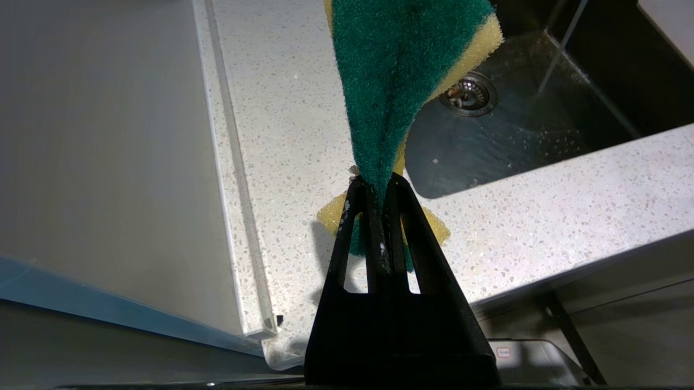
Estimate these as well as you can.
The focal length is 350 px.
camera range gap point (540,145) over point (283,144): 8.2 inches
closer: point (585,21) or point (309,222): point (309,222)
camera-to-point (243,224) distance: 11.9 inches
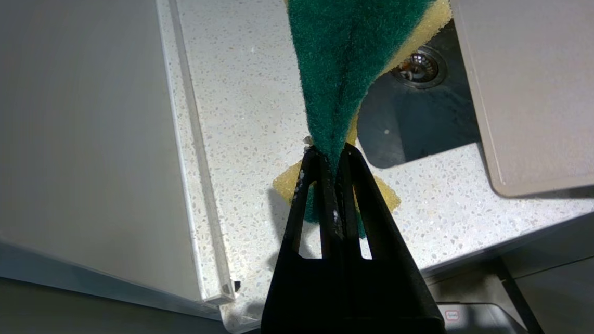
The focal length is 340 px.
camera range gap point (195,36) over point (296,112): 2.3 inches
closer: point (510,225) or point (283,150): point (510,225)
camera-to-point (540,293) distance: 30.5 inches
